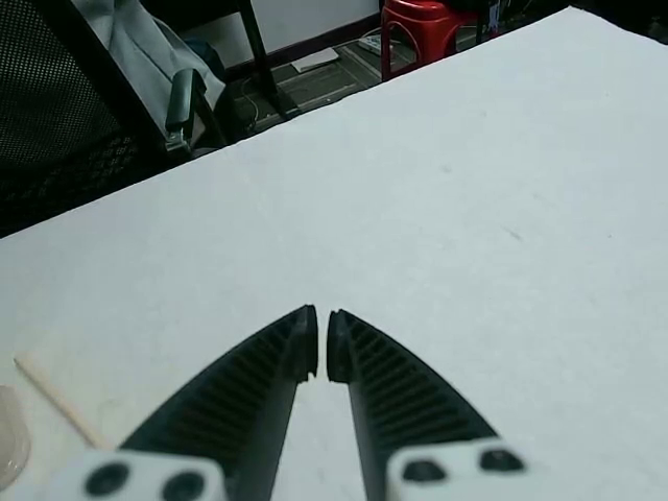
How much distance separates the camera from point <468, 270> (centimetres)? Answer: About 29.1 centimetres
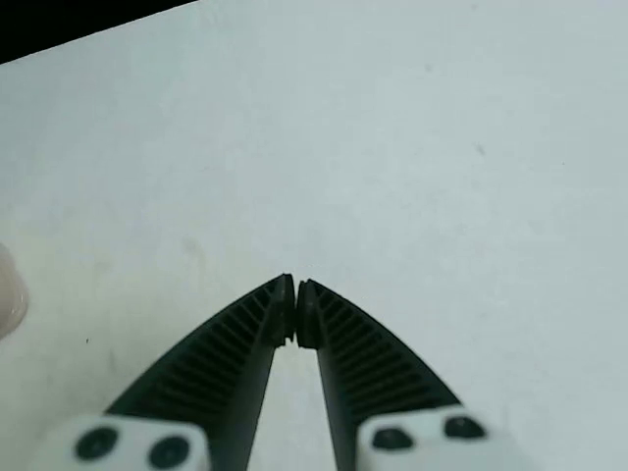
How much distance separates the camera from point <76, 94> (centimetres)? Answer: About 35.1 centimetres
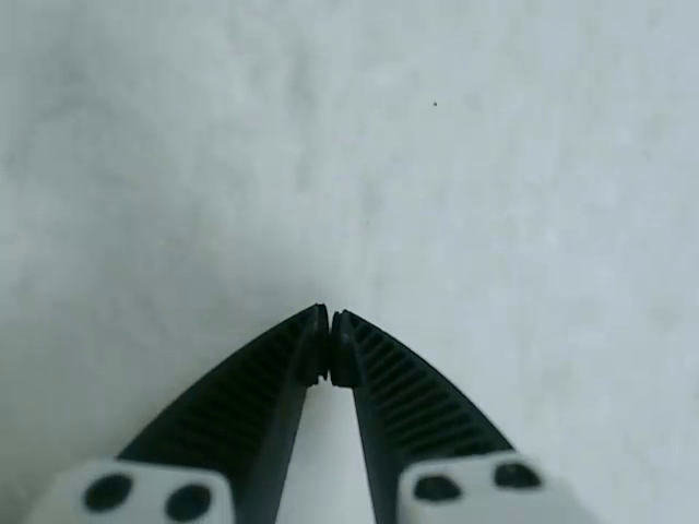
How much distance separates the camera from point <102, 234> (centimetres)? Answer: About 14.8 centimetres
